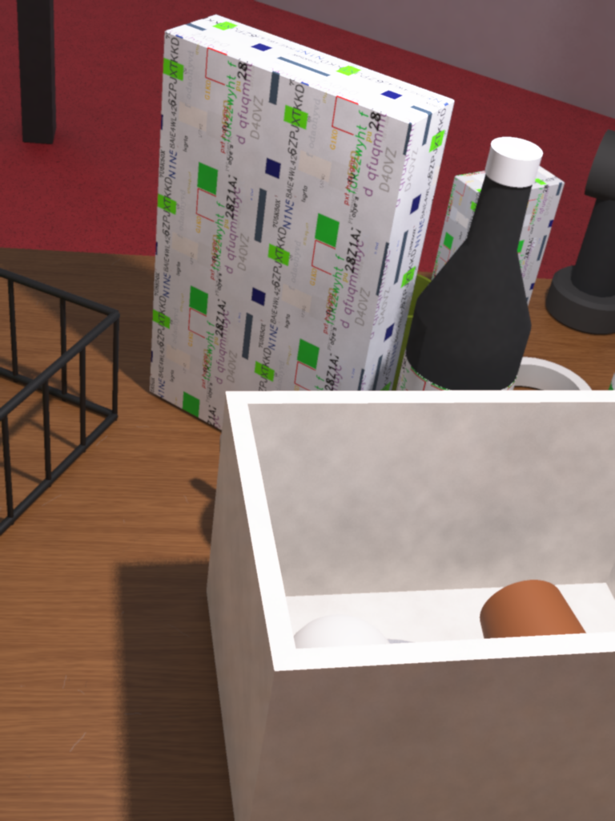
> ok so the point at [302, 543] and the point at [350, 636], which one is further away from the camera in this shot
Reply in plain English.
Probably the point at [302, 543].
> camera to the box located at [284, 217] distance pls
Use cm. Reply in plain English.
Estimated at 71.7 centimeters.
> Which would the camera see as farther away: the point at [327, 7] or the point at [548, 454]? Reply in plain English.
My answer is the point at [327, 7].
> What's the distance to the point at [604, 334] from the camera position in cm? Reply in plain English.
I'd say 105.2 centimeters.
